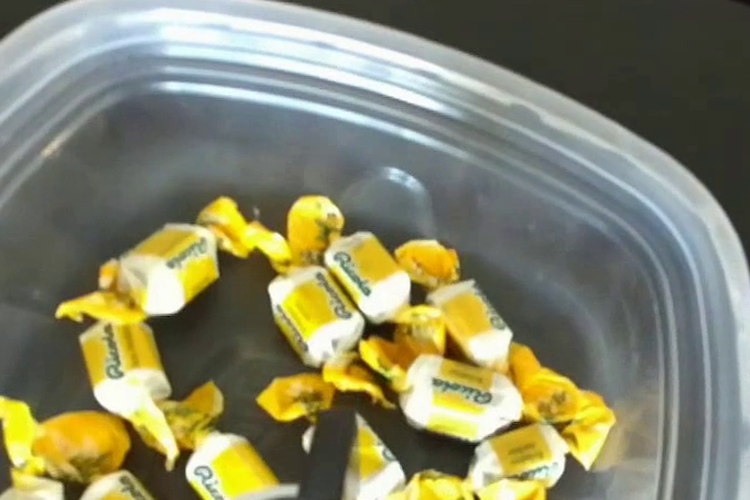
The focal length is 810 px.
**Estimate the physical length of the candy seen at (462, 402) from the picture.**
roughly 1.1 in

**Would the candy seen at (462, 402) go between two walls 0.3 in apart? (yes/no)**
no

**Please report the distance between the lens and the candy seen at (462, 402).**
roughly 7.4 in

